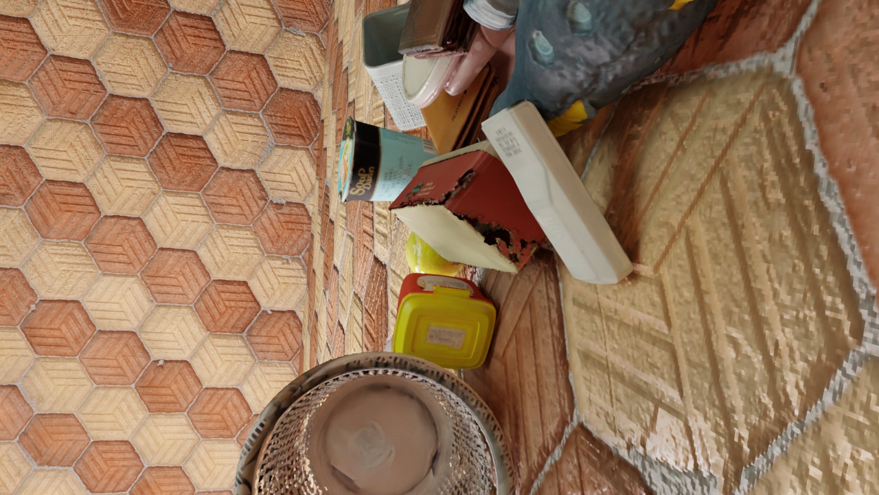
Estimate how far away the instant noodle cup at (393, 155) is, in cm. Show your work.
Endpoints: (338, 155), (438, 155)
Actual size ≈ 12.7 cm
Size in pixels = 438 - 338 = 100 px
Focal length ≈ 630 px
Depth = focal length · actual size / size in pixels = 630 · 12.7 / 100 = 80.0 cm
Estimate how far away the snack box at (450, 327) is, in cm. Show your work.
Endpoints: (397, 314), (494, 330)
Actual size ≈ 9.5 cm
Size in pixels = √((494 - 397)² + (330 - 314)²) = 98 px
Depth = focal length · actual size / size in pixels = 630 · 9.5 / 98 = 61.1 cm
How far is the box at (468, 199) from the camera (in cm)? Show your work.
Endpoints: (424, 163), (526, 264)
Actual size ≈ 11.9 cm
Size in pixels = √((526 - 424)² + (264 - 163)²) = 144 px
Depth = focal length · actual size / size in pixels = 630 · 11.9 / 144 = 52.1 cm
